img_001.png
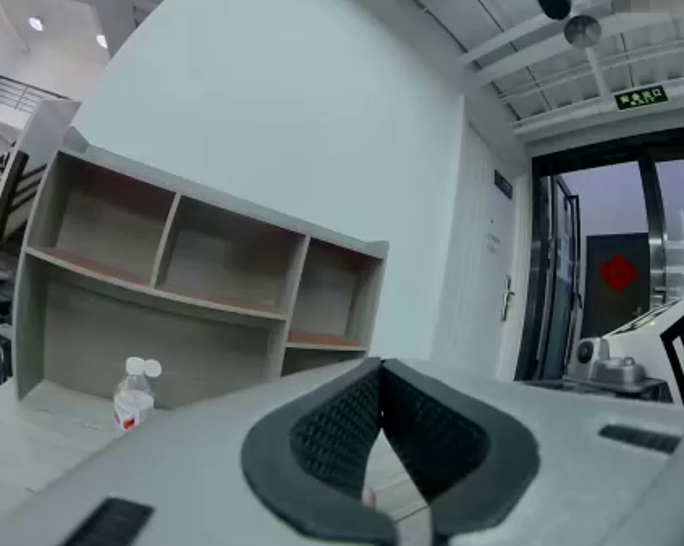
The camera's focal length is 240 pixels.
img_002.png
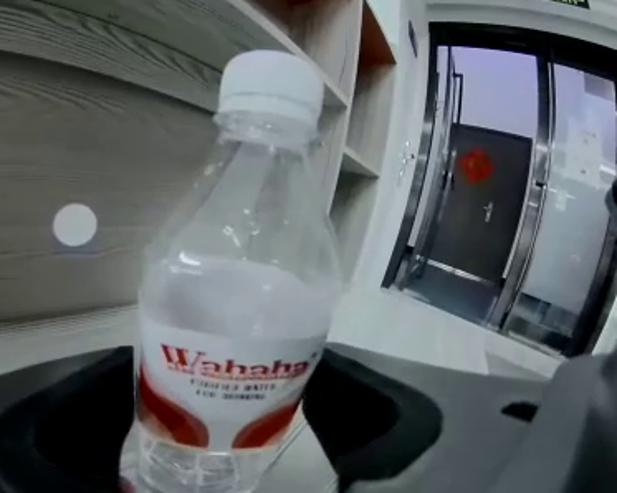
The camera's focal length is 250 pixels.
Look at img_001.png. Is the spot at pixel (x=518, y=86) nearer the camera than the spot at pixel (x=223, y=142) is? No
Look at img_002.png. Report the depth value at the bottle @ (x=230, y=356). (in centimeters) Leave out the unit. 5.3
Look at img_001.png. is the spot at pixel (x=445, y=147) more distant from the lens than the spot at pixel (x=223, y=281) Yes
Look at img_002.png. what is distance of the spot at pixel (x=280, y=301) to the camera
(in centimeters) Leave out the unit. 5.8
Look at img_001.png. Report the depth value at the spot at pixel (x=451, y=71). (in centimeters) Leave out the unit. 107.8
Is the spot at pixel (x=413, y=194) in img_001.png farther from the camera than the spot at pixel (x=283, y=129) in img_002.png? Yes
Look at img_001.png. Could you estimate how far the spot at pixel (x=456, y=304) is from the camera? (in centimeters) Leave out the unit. 118.9
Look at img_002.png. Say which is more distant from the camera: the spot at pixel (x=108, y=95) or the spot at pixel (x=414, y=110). spot at pixel (x=414, y=110)
